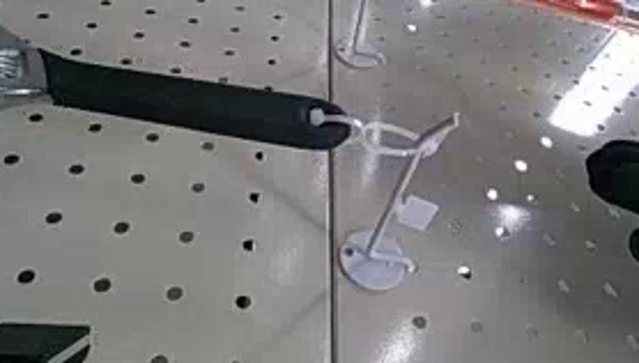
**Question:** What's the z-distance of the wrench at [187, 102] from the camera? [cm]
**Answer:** 16.0cm

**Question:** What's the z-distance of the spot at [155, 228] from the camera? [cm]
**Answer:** 23.1cm

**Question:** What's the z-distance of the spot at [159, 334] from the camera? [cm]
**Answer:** 20.2cm

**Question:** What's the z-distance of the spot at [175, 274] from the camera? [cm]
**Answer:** 21.9cm

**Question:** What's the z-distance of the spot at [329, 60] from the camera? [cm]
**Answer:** 35.0cm

